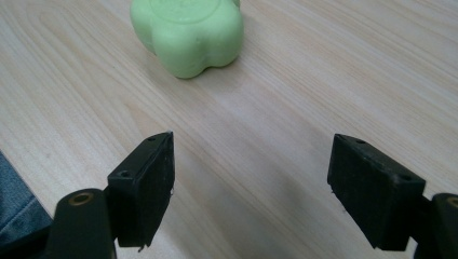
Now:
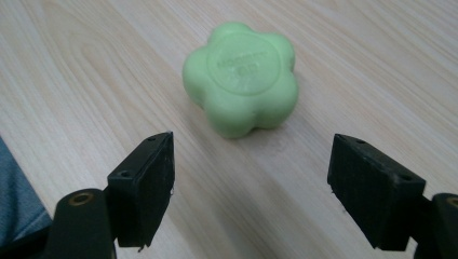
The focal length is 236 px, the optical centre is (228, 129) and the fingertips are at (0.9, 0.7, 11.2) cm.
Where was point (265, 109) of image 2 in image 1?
[209, 36]
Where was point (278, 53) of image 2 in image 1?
out of view
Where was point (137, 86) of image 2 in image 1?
[96, 45]
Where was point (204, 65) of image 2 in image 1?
[147, 2]
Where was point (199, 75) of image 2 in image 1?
[143, 12]
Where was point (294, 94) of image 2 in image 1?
[236, 19]
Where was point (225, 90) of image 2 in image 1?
[167, 21]
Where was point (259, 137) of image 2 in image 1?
[216, 77]
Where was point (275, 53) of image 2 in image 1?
out of view
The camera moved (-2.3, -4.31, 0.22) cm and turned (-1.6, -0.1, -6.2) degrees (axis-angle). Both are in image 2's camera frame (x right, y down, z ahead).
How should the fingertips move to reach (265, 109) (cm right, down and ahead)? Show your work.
In image 1: (209, 36)
Lens distortion: small
Corrected for the turn = (209, 36) rotated by (1.6, 0.1, 6.2) degrees = (220, 27)
Shift in y = 27 - 109 = -82 px
Pixels from centre = 27 - 129 = -102 px
Depth = (focal length × move down - pixels from centre × move ahead) / shift = (236 × (-4.31) - (-102) × 0.22) / (-82) = (-1017.16 - (-22.44)) / (-82) = -994.72 / (-82) = 12.1 cm
Right of the camera = (x - centre x) × depth / focal length = (265 - 228) × 12.1 / 236 = 1.9 cm
Down from the camera = (y - centre y) × depth / focal length = (109 - 129) × 12.1 / 236 = -1.0 cm
From the fingertips = (right, down, depth) - fingertips = (1.9, -1.0, 12.1) - (0.9, 0.7, 11.2) = (1.0, -1.7, 0.9) cm
Between the fingers? maybe
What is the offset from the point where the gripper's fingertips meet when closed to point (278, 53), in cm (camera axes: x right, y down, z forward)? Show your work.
In image 1: out of view, so can't triangulate
Depth by eye ≈ 12.6 cm
Right of the camera = (x - centre x) × depth / focal length = (278 - 228) × 12.6 / 236 = 2.7 cm
Down from the camera = (y - centre y) × depth / focal length = (53 - 129) × 12.6 / 236 = -4.1 cm
From the fingertips = (right, down, depth) - fingertips = (2.7, -4.1, 12.6) - (0.9, 0.7, 11.2) = (1.8, -4.8, 1.4) cm
Between the fingers? no
